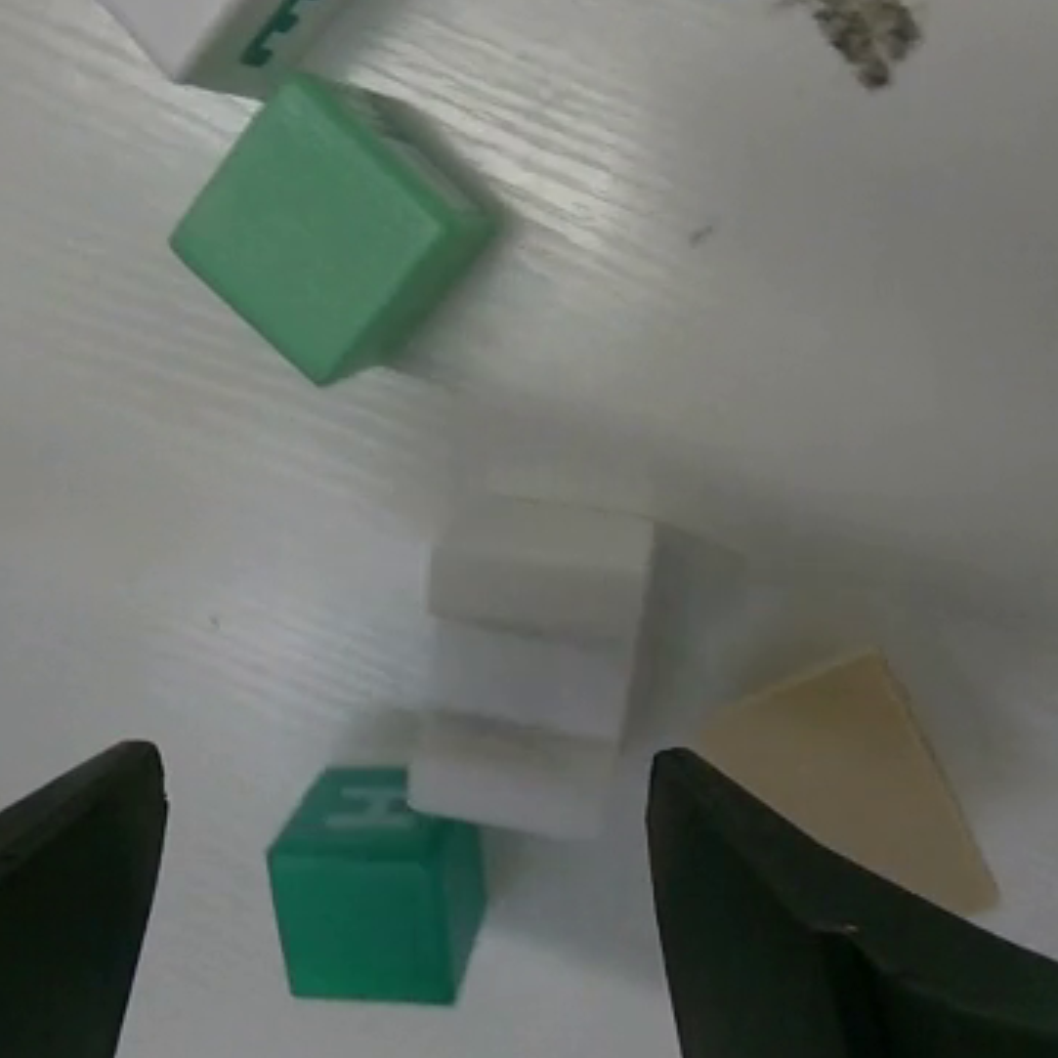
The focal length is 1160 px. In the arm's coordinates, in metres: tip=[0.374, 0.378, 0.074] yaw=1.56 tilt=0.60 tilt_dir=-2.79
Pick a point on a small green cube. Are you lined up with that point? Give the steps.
Small green cube: at (376, 883)
Where the gripper would land if lowered vertically: (460, 685)
Error right in the image ≈ -0.012 m
Error up in the image ≈ -0.030 m
Image right, in the arm's axes = (cos(yaw), sin(yaw)) = (cos(1.56), sin(1.56)) = (0.011, 1.000)
Image up, in the arm's axes = (-sin(yaw), cos(yaw)) = (-1.000, 0.011)
Move = error right · image right + error up · image up = -0.012 · (0.011, 1.000) + (-0.030) · (-1.000, 0.011) = (0.030, -0.012) m
Target = tip + move = (0.374, 0.378) + (0.030, -0.012) = (0.404, 0.366) m
Distance to move = √(0.030² + (-0.012)²) = 0.032 m
Lined up (within 0.02 m)? 0.032 ≥ 0.02, so no
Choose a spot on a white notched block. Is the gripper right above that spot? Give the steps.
White notched block: at (552, 570)
Where the gripper would land if lowered vertically: (460, 685)
Error right in the image ≈ 0.013 m
Error up in the image ≈ 0.018 m
Image right, in the arm's axes = (cos(yaw), sin(yaw)) = (cos(1.56), sin(1.56)) = (0.011, 1.000)
Image up, in the arm's axes = (-sin(yaw), cos(yaw)) = (-1.000, 0.011)
Move = error right · image right + error up · image up = 0.013 · (0.011, 1.000) + 0.018 · (-1.000, 0.011) = (-0.018, 0.013) m
Target = tip + move = (0.374, 0.378) + (-0.018, 0.013) = (0.356, 0.391) m
Distance to move = √((-0.018)² + 0.013²) = 0.022 m
Lined up (within 0.02 m)? 0.022 ≥ 0.02, so no
